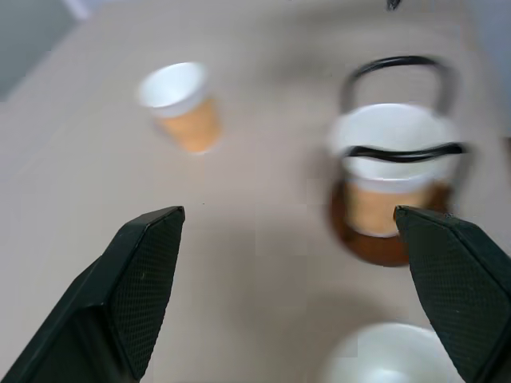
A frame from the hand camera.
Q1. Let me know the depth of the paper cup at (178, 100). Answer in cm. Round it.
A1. approximately 36 cm

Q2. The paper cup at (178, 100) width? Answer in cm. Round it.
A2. approximately 7 cm

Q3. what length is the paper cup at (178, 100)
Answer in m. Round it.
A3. approximately 0.10 m

